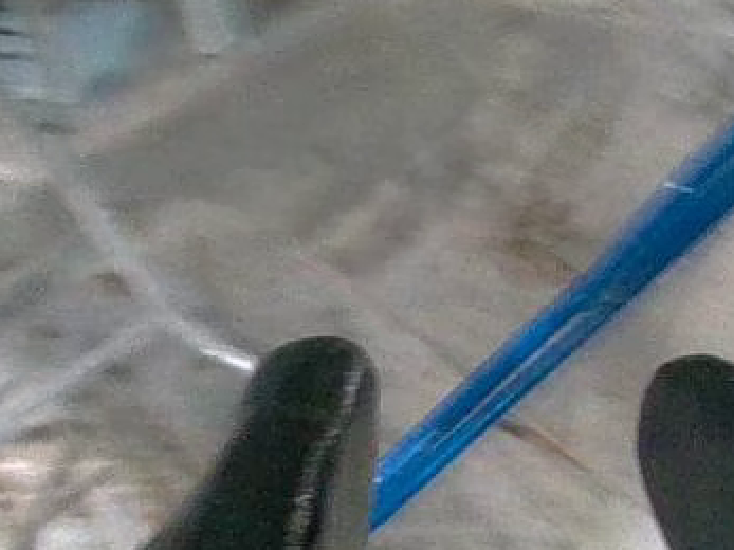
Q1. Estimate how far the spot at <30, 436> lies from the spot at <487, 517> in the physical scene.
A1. It comes to 0.572 metres.

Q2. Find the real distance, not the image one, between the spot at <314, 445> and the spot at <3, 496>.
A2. Roughly 1.073 metres.

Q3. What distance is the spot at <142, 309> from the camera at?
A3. The spot at <142, 309> sits about 1.216 metres away.

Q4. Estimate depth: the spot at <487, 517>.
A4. Roughly 0.906 metres from the viewpoint.

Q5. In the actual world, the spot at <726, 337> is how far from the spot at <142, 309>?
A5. I get 0.770 metres.

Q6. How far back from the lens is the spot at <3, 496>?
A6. Roughly 1.032 metres.

